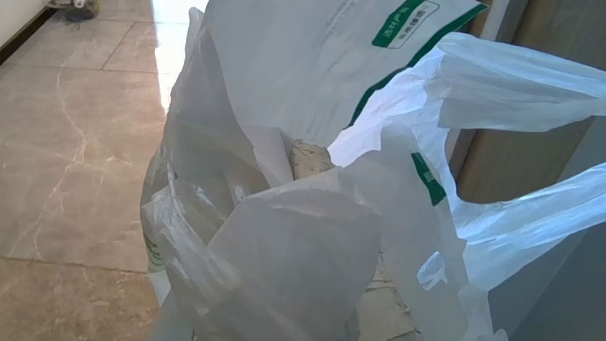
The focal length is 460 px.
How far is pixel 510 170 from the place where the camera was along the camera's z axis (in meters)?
0.434

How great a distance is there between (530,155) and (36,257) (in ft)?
3.105

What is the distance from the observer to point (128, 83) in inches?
58.94

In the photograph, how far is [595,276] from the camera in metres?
0.457

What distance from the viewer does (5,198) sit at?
1.057m

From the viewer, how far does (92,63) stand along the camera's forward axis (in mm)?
1579

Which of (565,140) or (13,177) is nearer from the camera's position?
(565,140)

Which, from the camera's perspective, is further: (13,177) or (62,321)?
(13,177)

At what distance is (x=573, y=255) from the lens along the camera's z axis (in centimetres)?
48.8

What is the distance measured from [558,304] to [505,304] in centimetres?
7.2

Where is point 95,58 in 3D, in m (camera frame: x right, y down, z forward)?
(-0.754, -0.407, 1.607)

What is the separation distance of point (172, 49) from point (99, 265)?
1.017 metres

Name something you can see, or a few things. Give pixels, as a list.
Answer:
- crinkly white trash bag (301, 159)

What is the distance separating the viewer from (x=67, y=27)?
1.783 metres

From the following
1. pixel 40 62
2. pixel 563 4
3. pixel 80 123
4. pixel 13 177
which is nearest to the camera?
pixel 563 4

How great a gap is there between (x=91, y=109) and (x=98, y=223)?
1.629 feet

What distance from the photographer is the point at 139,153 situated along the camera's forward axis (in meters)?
1.231

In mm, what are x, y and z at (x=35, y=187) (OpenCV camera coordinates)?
(-675, 43, 1093)
